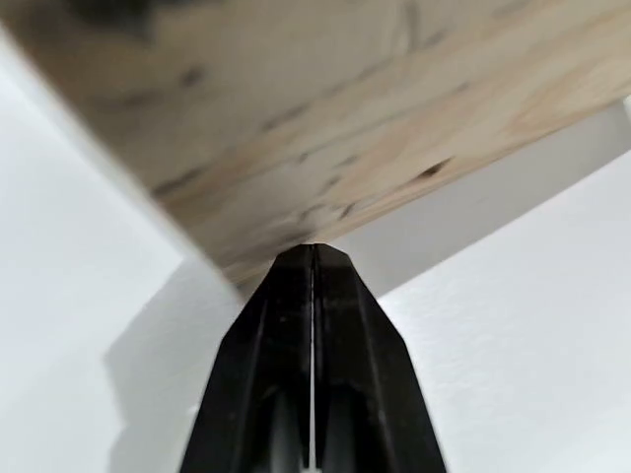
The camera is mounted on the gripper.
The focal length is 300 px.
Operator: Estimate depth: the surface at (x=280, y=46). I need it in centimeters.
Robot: 3.9 centimeters or so.
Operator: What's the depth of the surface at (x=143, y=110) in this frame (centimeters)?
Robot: Estimated at 3.9 centimeters.
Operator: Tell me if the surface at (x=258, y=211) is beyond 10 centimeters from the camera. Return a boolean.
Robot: False
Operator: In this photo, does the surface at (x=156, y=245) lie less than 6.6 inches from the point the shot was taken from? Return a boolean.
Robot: True
